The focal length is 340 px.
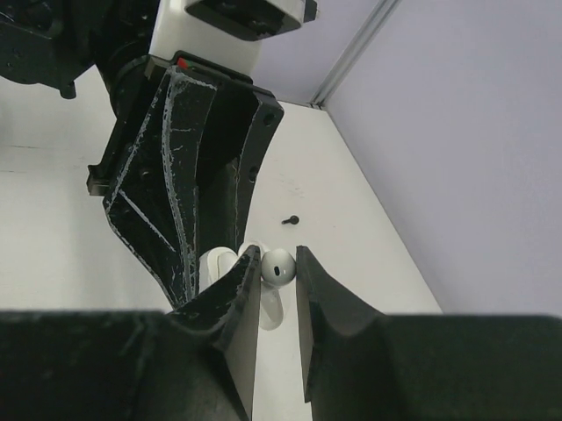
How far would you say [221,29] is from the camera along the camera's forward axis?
16.7 centimetres

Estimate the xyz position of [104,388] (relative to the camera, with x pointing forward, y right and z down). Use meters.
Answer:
(0.030, -0.016, 0.015)

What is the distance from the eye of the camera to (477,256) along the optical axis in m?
0.622

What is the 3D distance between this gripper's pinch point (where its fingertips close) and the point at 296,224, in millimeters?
440

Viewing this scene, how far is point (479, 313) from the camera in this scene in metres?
0.617

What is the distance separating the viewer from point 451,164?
65.6 centimetres

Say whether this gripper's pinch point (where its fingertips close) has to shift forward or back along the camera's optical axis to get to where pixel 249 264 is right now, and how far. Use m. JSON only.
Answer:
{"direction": "back", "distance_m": 0.030}

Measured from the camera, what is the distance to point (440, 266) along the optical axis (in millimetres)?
677

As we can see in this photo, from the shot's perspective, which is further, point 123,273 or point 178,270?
point 123,273

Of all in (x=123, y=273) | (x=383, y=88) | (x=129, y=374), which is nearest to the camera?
(x=129, y=374)

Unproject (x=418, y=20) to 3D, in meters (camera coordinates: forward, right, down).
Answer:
(0.702, 0.283, -0.400)

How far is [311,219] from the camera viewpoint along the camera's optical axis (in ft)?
2.023

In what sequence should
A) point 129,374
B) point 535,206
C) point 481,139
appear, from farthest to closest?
point 481,139
point 535,206
point 129,374

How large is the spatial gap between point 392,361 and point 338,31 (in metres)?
0.885

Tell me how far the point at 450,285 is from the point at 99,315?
729 millimetres

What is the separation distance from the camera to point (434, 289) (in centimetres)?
68.4

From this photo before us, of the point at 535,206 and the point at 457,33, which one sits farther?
the point at 457,33

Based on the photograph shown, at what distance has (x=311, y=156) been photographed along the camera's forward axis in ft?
2.413

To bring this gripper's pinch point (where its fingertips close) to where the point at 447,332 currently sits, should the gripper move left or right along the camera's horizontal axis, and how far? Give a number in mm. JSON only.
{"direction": "right", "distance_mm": 18}

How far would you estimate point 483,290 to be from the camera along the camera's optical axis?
2.014 ft

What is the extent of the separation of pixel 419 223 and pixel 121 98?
0.646m

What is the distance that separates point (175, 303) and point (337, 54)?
2.715ft

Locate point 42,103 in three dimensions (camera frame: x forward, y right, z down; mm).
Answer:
(471, -334, -152)

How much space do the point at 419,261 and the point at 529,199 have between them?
234 mm

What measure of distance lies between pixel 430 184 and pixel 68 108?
649 mm

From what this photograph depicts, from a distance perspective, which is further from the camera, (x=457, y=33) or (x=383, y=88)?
(x=383, y=88)

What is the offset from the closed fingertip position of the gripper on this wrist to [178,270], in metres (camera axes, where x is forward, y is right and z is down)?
(0.027, -0.052, 0.012)
